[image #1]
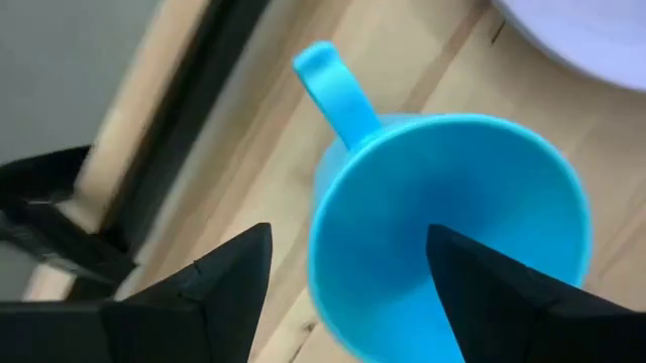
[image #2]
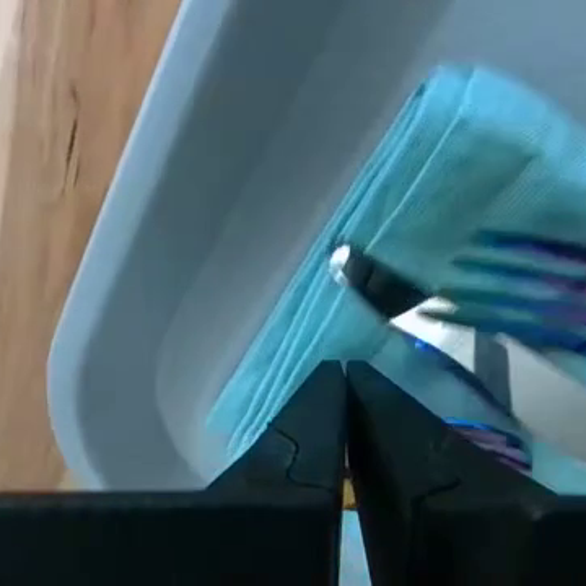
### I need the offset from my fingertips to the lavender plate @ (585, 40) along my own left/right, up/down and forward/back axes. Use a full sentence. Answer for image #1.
For the tool tip to get to the lavender plate @ (585, 40), move it 11.8 cm right, 6.8 cm up and 7.8 cm forward.

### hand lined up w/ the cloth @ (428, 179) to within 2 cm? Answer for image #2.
No.

